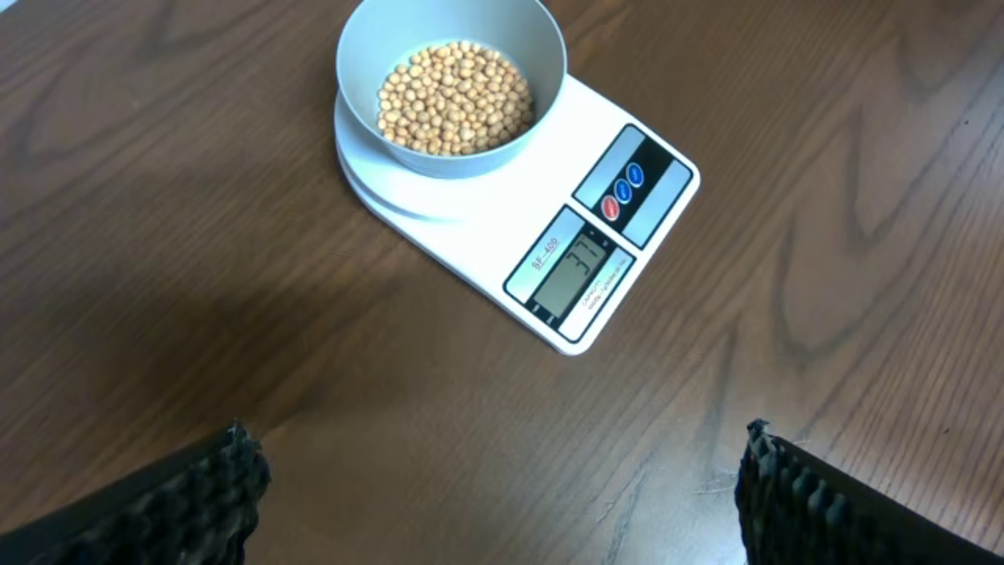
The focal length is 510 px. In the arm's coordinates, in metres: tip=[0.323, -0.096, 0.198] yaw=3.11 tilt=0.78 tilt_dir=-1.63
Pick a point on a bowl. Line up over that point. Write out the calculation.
Bowl: pixel (392, 25)
Going straight down, the gripper lands at: (491, 455)
Error right in the picture ≈ -0.061 m
Error up in the picture ≈ 0.234 m
Picture right, in the arm's axes = (cos(yaw), sin(yaw)) = (cos(3.11), sin(3.11)) = (-1.000, 0.032)
Picture up, in the arm's axes = (-sin(yaw), cos(yaw)) = (-0.032, -1.000)
Move = error right × picture right + error up × picture up = -0.061 × (-1.000, 0.032) + 0.234 × (-0.032, -1.000) = (0.054, -0.236) m
New position = tip + move = (0.323, -0.096) + (0.054, -0.236) = (0.377, -0.332) m
Distance to move = √(0.054² + (-0.236)²) = 0.242 m
Lined up before the move (within 0.02 m)? 0.242 ≥ 0.02, so no
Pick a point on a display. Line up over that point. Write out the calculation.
Display: pixel (562, 284)
Going straight down, the gripper lands at: (491, 455)
Error right in the picture ≈ 0.040 m
Error up in the picture ≈ 0.096 m
Picture right, in the arm's axes = (cos(yaw), sin(yaw)) = (cos(3.11), sin(3.11)) = (-1.000, 0.032)
Picture up, in the arm's axes = (-sin(yaw), cos(yaw)) = (-0.032, -1.000)
Move = error right × picture right + error up × picture up = 0.040 × (-1.000, 0.032) + 0.096 × (-0.032, -1.000) = (-0.043, -0.095) m
New position = tip + move = (0.323, -0.096) + (-0.043, -0.095) = (0.280, -0.191) m
Distance to move = √((-0.043)² + (-0.095)²) = 0.104 m
Lined up before the move (within 0.02 m)? 0.104 ≥ 0.02, so no
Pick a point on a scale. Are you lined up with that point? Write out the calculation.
Scale: pixel (545, 229)
Going straight down, the gripper lands at: (491, 455)
Error right in the picture ≈ 0.030 m
Error up in the picture ≈ 0.129 m
Picture right, in the arm's axes = (cos(yaw), sin(yaw)) = (cos(3.11), sin(3.11)) = (-1.000, 0.032)
Picture up, in the arm's axes = (-sin(yaw), cos(yaw)) = (-0.032, -1.000)
Move = error right × picture right + error up × picture up = 0.030 × (-1.000, 0.032) + 0.129 × (-0.032, -1.000) = (-0.034, -0.128) m
New position = tip + move = (0.323, -0.096) + (-0.034, -0.128) = (0.289, -0.224) m
Distance to move = √((-0.034)² + (-0.128)²) = 0.132 m
Lined up (within 0.02 m)? 0.132 ≥ 0.02, so no
